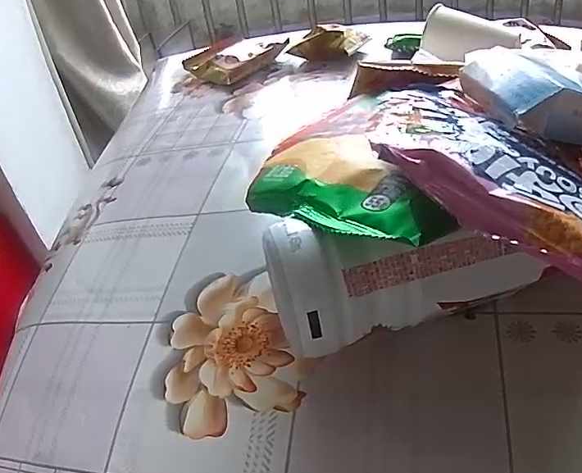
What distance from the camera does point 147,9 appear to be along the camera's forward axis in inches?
85.80

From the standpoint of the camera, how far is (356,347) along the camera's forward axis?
0.26 meters

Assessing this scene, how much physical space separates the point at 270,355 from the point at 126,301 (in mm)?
120

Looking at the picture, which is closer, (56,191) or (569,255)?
(569,255)

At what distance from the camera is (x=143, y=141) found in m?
0.50

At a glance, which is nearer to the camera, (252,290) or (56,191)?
(252,290)

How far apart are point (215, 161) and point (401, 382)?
0.886ft

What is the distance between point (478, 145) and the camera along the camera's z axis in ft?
0.67

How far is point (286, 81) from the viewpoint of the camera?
1.751ft

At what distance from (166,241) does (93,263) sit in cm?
6.3

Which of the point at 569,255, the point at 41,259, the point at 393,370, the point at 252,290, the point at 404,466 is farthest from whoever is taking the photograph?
the point at 41,259

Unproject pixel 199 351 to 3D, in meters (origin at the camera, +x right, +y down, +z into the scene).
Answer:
(-0.053, 0.062, 0.279)

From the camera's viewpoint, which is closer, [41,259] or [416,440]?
[416,440]

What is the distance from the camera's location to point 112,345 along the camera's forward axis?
0.984 ft

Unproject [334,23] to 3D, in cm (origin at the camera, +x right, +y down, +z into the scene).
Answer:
(13.6, -97.3, 215.4)

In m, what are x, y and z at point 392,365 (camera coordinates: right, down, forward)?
(0.050, 0.064, 0.242)

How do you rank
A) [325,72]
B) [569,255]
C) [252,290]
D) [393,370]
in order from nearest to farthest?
[569,255], [393,370], [252,290], [325,72]

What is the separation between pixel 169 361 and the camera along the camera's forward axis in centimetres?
27.9

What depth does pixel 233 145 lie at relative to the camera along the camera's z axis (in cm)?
44.7

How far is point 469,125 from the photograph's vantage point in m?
0.23

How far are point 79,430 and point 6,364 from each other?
0.10 m

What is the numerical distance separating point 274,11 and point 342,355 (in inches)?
86.27

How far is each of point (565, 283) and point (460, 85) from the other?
0.462 feet
